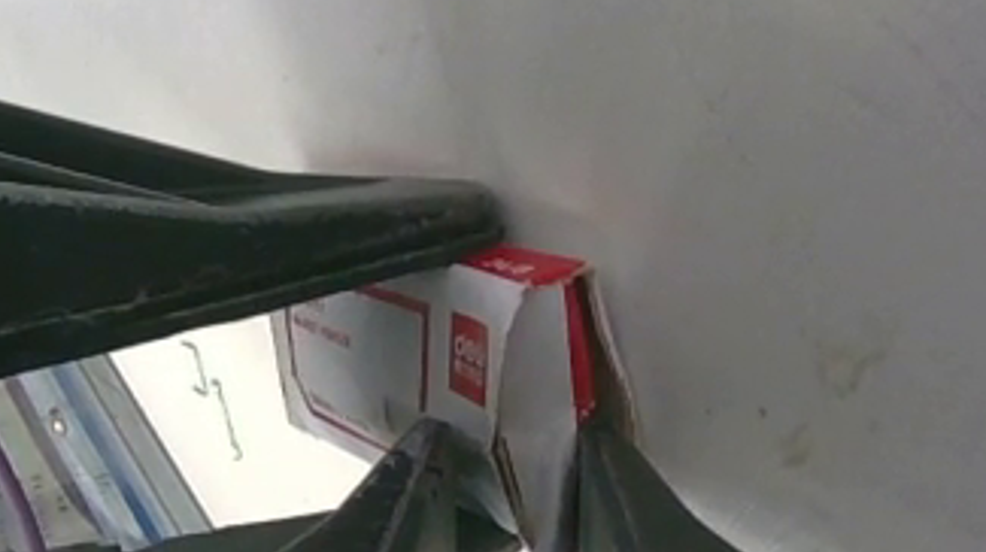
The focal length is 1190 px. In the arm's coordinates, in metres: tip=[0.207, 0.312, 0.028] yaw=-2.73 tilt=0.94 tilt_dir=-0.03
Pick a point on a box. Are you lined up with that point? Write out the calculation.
Box: pixel (493, 344)
Going straight down, the gripper lands at: (515, 439)
Error right in the image ≈ -0.001 m
Error up in the image ≈ 0.015 m
Image right, in the arm's axes = (cos(yaw), sin(yaw)) = (cos(-2.73), sin(-2.73)) = (-0.916, -0.400)
Image up, in the arm's axes = (-sin(yaw), cos(yaw)) = (0.400, -0.916)
Move = error right × image right + error up × image up = -0.001 × (-0.916, -0.400) + 0.015 × (0.400, -0.916) = (0.007, -0.013) m
Goal = tip + move = (0.207, 0.312) + (0.007, -0.013) = (0.214, 0.299) m
Length of the move = √(0.007² + (-0.013)²) = 0.015 m
Lined up (within 0.02 m)? 0.015 < 0.02, so yes
